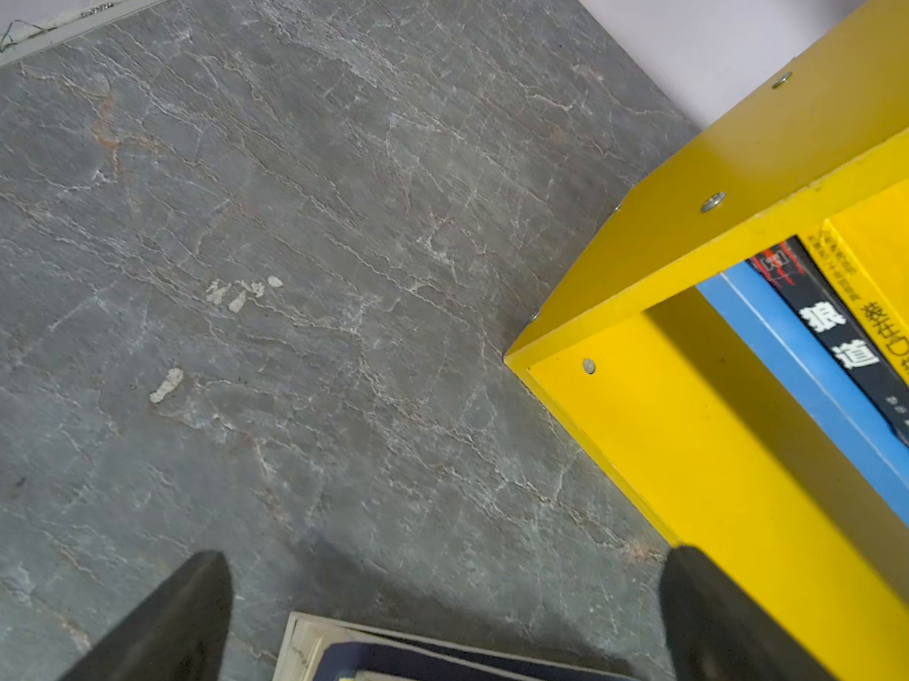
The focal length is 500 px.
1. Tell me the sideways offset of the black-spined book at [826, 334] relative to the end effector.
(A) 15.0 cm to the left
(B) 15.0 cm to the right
(B) 15.0 cm to the right
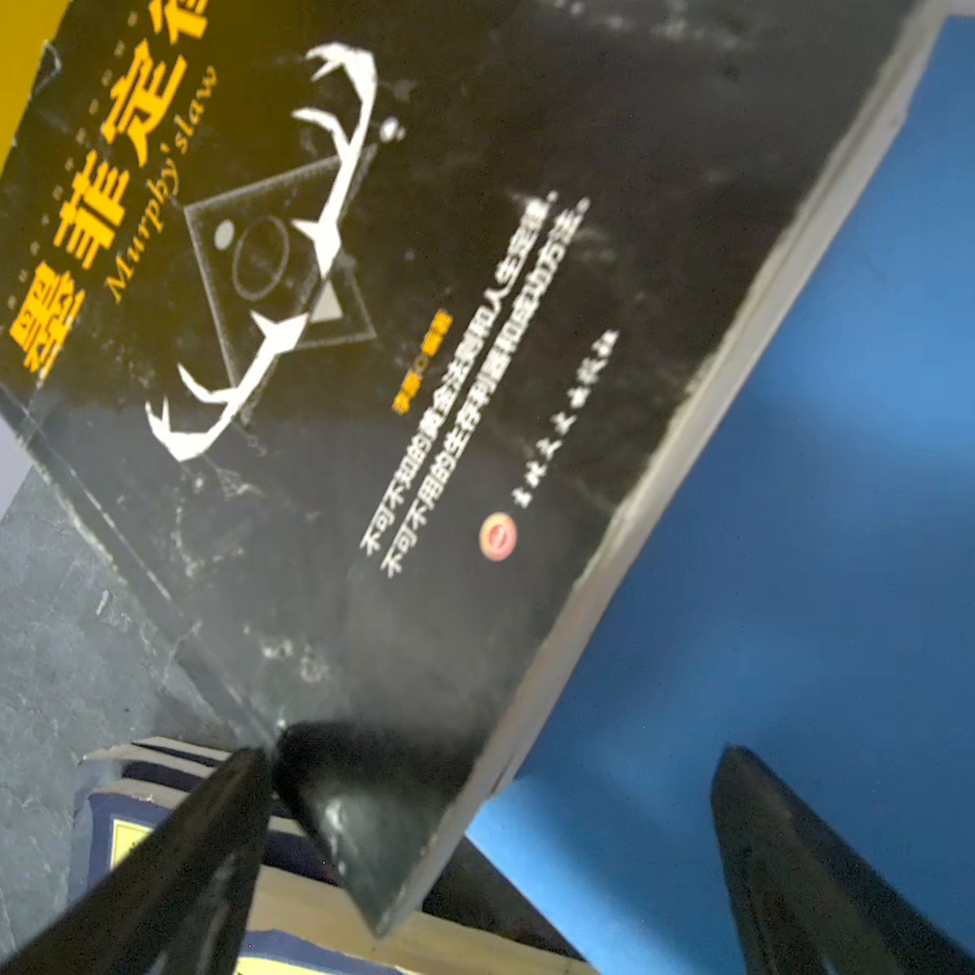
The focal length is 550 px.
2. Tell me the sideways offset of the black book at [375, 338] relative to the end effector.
1.9 cm to the left
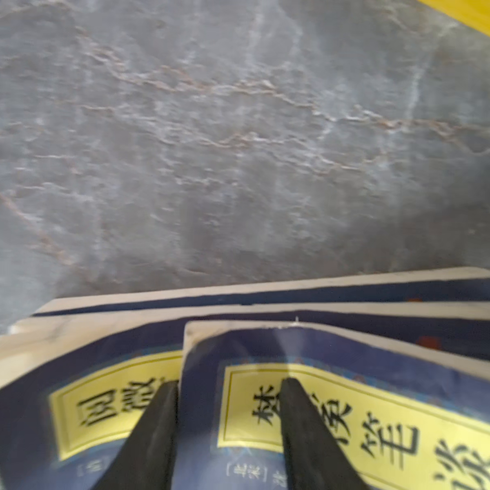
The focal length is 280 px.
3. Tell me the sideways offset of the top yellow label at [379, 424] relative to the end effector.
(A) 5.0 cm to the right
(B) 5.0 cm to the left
(A) 5.0 cm to the right
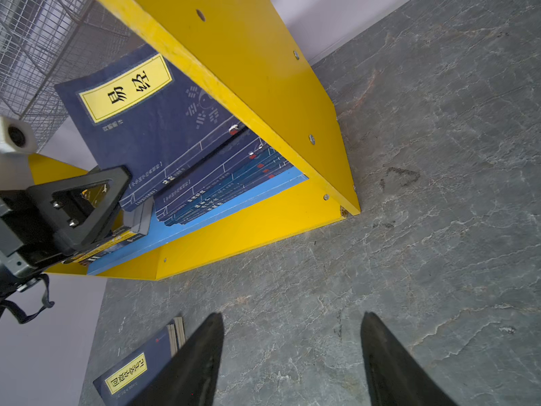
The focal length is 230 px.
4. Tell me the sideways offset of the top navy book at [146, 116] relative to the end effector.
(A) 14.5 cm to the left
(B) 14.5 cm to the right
(A) 14.5 cm to the left
